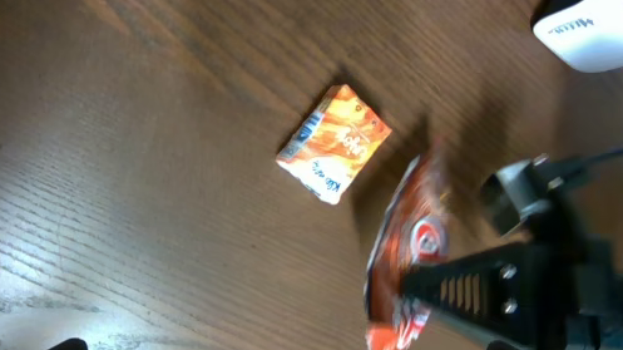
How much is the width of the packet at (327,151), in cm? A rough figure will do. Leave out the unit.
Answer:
7
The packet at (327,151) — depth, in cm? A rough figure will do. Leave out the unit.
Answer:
29
